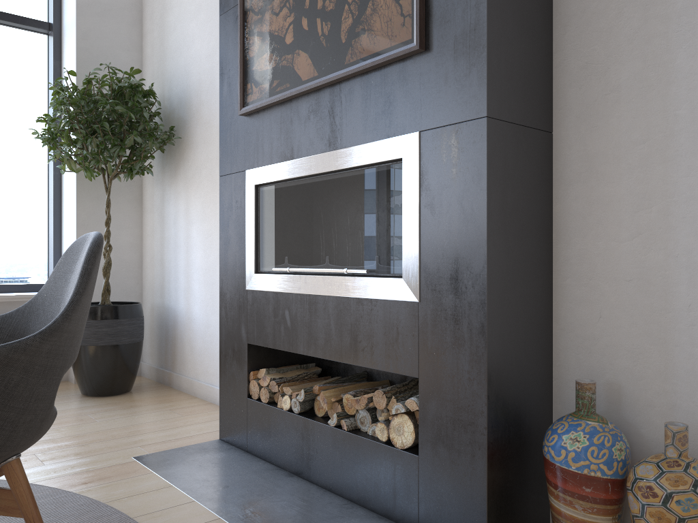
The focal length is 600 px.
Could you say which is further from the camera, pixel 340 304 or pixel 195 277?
pixel 195 277

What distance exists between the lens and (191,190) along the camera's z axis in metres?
3.70

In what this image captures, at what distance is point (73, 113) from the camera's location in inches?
138

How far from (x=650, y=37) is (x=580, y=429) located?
1.05 meters

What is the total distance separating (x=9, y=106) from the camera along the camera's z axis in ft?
13.7

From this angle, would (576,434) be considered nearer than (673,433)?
No

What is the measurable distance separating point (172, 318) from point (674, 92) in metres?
3.19

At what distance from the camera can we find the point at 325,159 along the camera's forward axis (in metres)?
2.15

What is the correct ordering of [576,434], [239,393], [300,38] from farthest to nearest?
1. [239,393]
2. [300,38]
3. [576,434]

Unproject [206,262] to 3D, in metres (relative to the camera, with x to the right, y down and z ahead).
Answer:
(-0.84, 0.01, 3.56)

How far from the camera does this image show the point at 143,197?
14.1ft

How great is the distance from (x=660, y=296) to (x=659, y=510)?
53cm

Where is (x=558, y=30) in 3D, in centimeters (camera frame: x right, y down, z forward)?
(63, -69, 181)

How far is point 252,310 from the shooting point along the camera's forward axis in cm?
254

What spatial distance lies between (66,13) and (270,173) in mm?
2773

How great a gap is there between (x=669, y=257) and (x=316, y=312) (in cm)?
116

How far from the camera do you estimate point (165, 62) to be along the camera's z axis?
4000 mm

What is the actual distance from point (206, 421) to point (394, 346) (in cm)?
156

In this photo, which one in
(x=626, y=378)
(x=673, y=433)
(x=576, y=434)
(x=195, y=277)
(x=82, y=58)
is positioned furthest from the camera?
(x=82, y=58)

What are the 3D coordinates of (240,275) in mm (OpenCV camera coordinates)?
(-471, 61, 2619)

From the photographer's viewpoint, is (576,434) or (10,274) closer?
(576,434)

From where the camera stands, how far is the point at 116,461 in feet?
8.08

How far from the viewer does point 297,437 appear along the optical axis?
229cm
